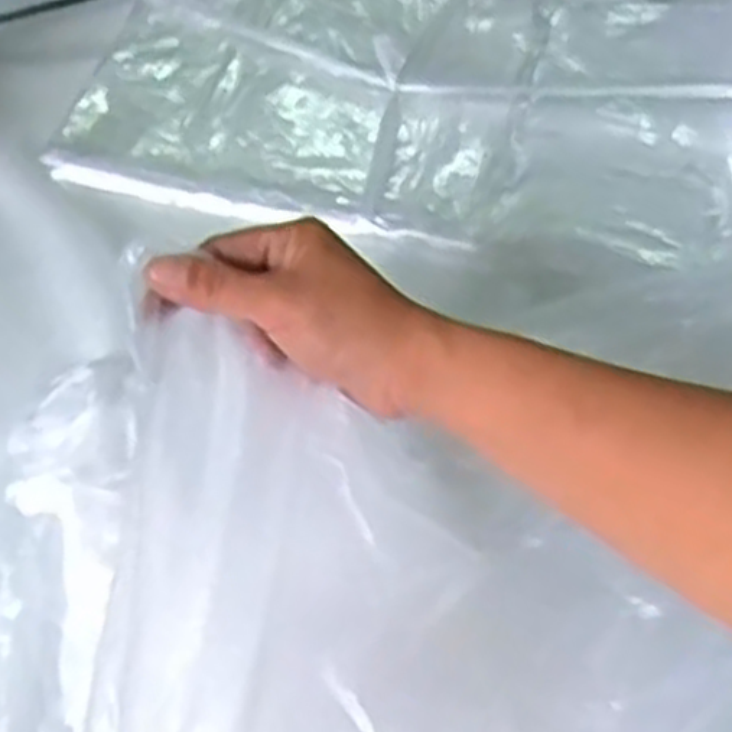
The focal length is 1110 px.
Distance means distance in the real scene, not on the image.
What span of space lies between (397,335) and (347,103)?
12.53 inches

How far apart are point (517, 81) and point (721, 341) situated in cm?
22.8

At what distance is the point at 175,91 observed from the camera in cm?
71.1

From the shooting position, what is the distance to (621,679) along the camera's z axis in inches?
18.42

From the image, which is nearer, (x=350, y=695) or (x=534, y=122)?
(x=350, y=695)

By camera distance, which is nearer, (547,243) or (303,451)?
(303,451)

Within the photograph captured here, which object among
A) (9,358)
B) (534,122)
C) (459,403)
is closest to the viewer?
(459,403)

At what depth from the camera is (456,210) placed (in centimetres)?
64.2

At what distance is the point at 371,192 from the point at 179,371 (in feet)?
0.772

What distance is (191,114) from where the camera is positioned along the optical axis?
697mm

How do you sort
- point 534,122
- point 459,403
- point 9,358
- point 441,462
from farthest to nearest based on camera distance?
point 534,122, point 9,358, point 441,462, point 459,403

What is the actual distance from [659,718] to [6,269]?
42.2cm

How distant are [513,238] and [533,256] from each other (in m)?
0.018

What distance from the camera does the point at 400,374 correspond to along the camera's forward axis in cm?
43.2

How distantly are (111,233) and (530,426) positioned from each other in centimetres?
34.3

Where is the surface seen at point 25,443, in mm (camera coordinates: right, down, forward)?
(-159, 37, 535)

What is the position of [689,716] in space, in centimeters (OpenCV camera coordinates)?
(13.5, 14.7, 45.5)

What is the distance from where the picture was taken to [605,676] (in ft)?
1.539

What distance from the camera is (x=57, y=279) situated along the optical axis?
0.635 metres

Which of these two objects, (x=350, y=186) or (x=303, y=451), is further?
(x=350, y=186)

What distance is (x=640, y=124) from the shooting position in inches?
26.94

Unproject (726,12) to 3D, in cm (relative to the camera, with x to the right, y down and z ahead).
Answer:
(23.4, -23.0, 71.3)

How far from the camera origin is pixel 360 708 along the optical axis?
426mm
